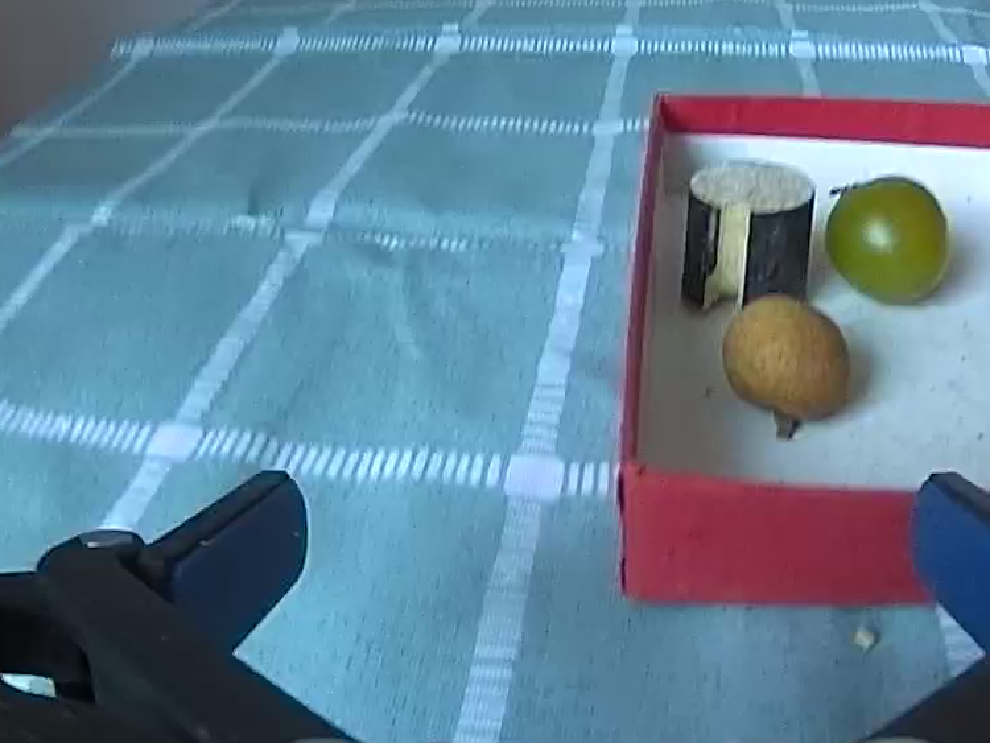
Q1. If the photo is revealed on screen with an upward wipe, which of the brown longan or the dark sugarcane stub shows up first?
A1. The brown longan

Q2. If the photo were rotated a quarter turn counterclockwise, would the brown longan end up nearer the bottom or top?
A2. Top

